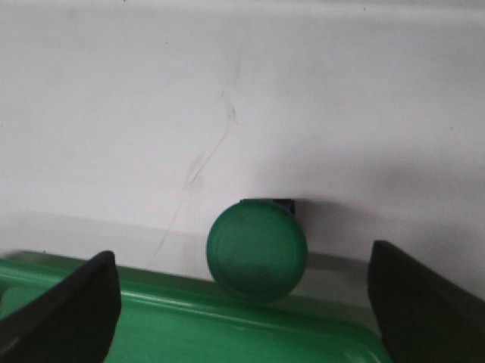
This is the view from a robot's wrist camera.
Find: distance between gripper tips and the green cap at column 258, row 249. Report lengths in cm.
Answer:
2.6 centimeters
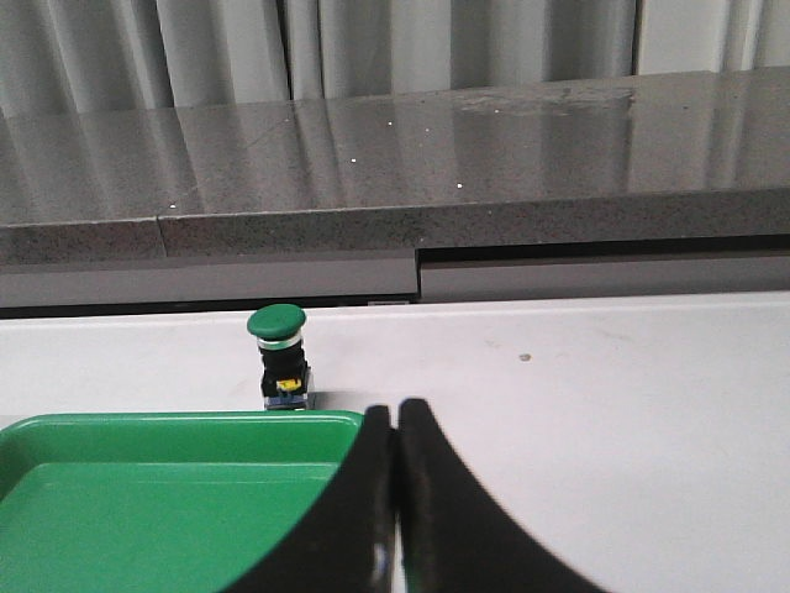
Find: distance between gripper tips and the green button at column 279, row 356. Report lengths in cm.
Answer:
28.7 centimeters
